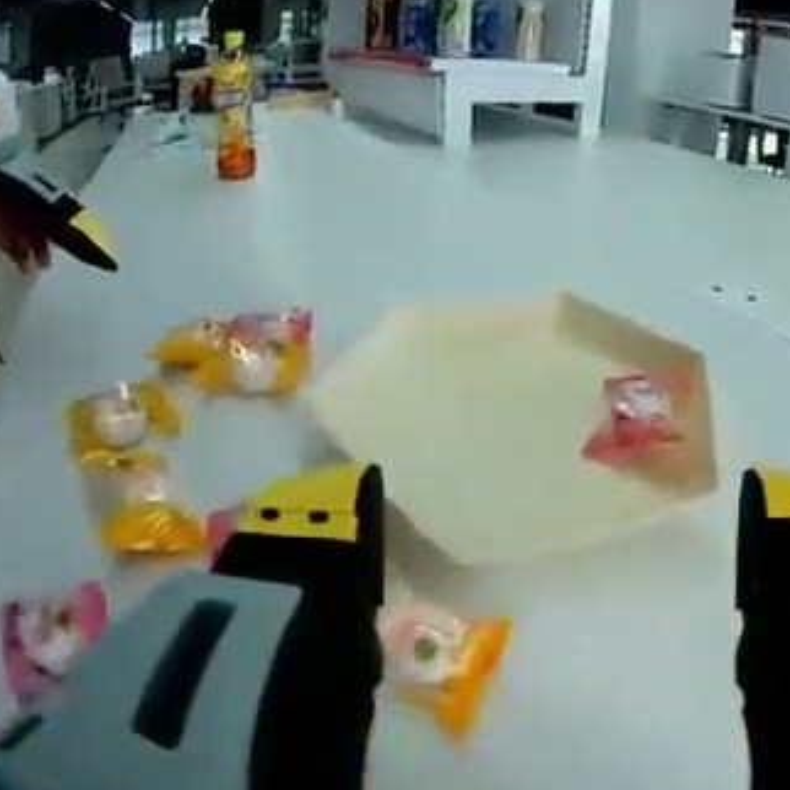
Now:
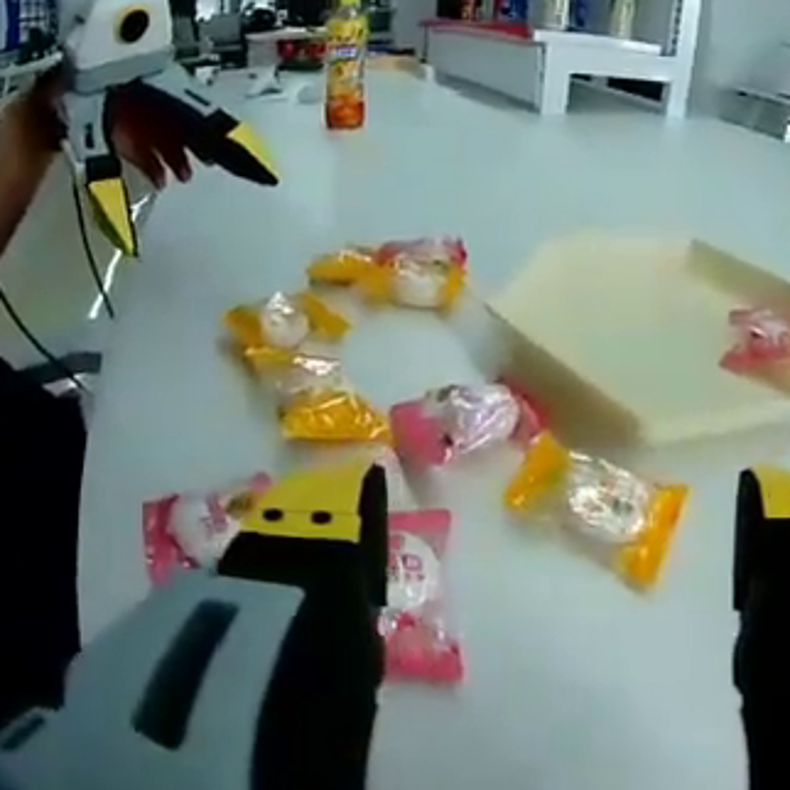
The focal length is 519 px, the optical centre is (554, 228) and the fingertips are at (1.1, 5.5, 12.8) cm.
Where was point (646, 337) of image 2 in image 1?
[498, 422]
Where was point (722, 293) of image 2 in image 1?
[599, 356]
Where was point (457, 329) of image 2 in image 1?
[292, 420]
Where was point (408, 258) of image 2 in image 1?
[242, 341]
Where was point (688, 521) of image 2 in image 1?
[512, 659]
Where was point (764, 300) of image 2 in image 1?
[646, 365]
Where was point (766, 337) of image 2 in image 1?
[636, 419]
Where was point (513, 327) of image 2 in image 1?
[328, 429]
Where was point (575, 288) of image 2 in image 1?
[417, 368]
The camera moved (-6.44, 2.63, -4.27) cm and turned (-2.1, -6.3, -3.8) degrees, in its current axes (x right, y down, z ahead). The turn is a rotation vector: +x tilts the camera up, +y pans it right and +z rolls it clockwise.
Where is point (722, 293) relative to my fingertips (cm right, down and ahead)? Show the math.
In image 1: (599, 356)
Lens distortion: too large to triangulate
Depth by eye ≈ 37.0 cm
Right of the camera ≈ 12.5 cm
Down from the camera ≈ 4.8 cm
Offset = (right, down, depth) - fingertips = (12.5, 4.8, 37.0) - (1.1, 5.5, 12.8) = (11.4, -0.7, 24.2) cm
Would the fingertips close on that exact spot? no
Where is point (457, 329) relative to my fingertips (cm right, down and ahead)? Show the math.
In image 1: (292, 420)
Lens distortion: too large to triangulate
Depth by eye ≈ 30.8 cm
Right of the camera ≈ -5.9 cm
Down from the camera ≈ 6.2 cm
Offset = (right, down, depth) - fingertips = (-5.9, 6.2, 30.8) - (1.1, 5.5, 12.8) = (-7.0, 0.7, 18.0) cm
Would the fingertips close on that exact spot? no
